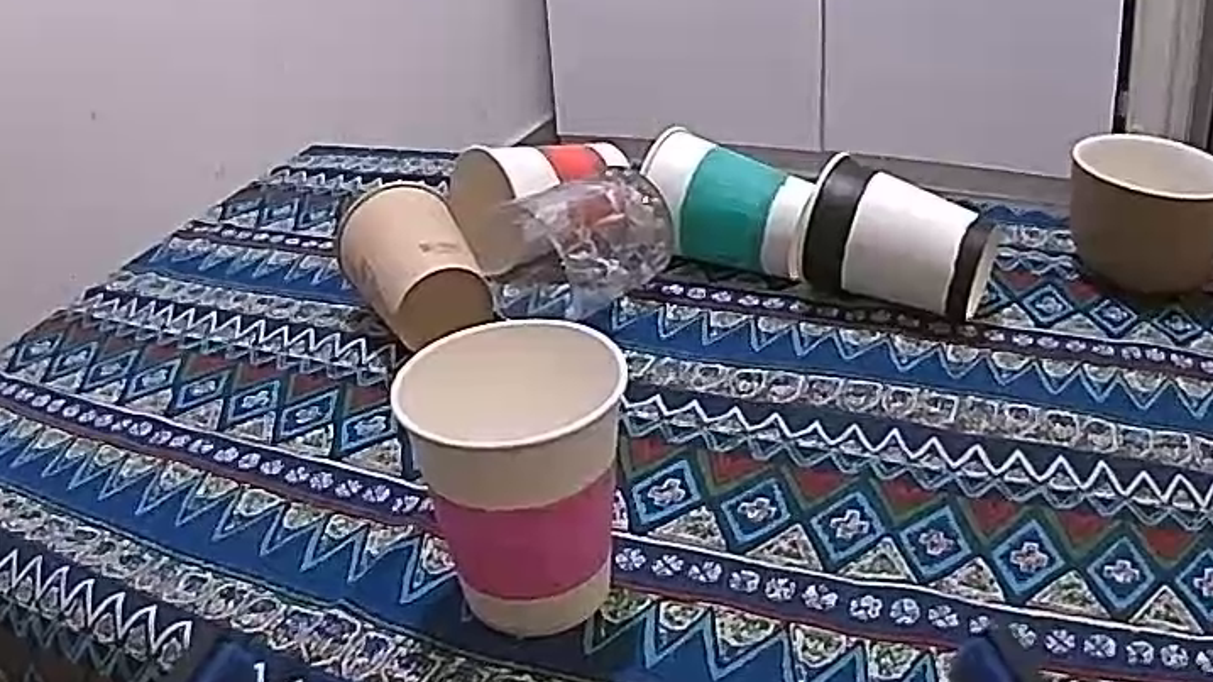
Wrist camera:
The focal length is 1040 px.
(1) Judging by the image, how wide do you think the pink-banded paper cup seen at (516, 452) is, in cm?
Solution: roughly 6.0 cm
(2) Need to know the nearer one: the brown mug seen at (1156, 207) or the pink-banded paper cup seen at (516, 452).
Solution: the pink-banded paper cup
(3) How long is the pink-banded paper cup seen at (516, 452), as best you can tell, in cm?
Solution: roughly 10.8 cm
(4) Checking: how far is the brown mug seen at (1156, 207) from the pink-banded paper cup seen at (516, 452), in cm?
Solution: roughly 38.5 cm
